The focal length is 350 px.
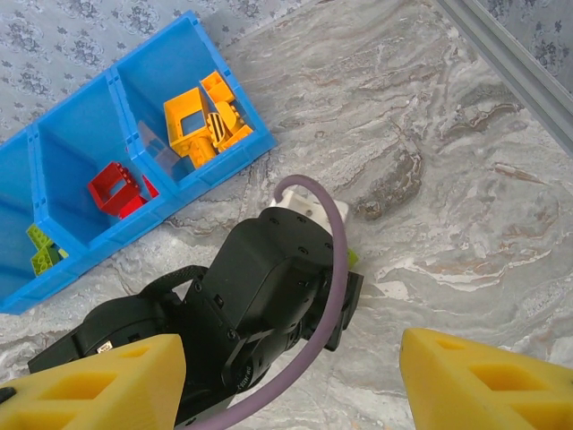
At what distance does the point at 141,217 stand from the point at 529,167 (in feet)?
1.551

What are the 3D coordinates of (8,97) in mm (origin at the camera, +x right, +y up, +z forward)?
(-506, 214, 627)

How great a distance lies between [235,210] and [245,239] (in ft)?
0.993

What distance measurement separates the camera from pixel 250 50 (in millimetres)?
610

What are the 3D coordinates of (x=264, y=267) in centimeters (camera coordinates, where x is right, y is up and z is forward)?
(-1.2, -2.7, 18.0)

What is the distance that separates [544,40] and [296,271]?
0.490 meters

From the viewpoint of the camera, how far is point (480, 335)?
0.334 metres

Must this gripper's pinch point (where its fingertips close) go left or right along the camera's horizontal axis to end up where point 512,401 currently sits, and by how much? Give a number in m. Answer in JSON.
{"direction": "right", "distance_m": 0.036}

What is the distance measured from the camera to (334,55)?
539mm

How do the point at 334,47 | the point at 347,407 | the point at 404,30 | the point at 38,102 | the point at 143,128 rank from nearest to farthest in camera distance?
the point at 347,407, the point at 143,128, the point at 404,30, the point at 334,47, the point at 38,102

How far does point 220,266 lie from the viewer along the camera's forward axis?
0.652ft

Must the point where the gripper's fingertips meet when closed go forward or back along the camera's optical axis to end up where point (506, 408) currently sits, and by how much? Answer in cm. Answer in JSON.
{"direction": "back", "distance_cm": 3.8}

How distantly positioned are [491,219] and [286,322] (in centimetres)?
27.9

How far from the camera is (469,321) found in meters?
0.342

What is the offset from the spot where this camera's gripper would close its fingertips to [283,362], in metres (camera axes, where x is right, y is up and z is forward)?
(-0.006, -0.127, 0.291)

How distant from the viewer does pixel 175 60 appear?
0.549 metres

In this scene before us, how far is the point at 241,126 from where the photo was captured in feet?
1.681

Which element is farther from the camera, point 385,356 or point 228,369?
point 385,356

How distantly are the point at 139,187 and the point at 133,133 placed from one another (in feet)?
0.427

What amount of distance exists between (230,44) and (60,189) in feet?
1.249

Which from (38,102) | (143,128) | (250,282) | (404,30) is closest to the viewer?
(250,282)

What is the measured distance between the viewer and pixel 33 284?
19.03 inches

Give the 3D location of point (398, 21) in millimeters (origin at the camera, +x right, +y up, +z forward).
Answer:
(168, 292, 523)

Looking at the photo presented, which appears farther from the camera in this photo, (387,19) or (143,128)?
(387,19)

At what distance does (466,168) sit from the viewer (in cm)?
40.2

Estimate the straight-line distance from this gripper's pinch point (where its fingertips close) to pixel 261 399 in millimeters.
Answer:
87

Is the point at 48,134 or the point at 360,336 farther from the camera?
the point at 48,134
